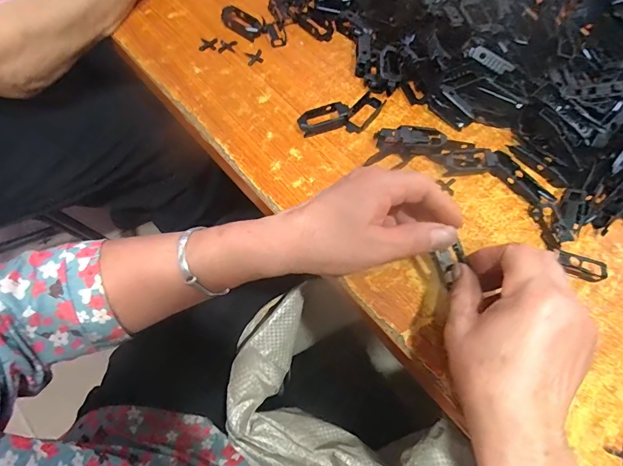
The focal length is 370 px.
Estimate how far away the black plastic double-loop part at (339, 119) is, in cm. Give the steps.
Edge pixels: (300, 129), (383, 102)
Real span ≈ 8.6 cm
Span in pixels = sqrt((383 - 300)^2 + (129 - 102)^2) = 87 px
Distance from the camera = focal length * real span / span in pixels = 370 * 8.6 / 87 = 36.6 cm
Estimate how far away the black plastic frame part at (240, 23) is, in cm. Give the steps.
Edge pixels: (223, 8), (263, 32)
Real span ≈ 5.2 cm
Span in pixels = sqrt((263 - 223)^2 + (32 - 8)^2) = 47 px
Distance from the camera = focal length * real span / span in pixels = 370 * 5.2 / 47 = 40.9 cm
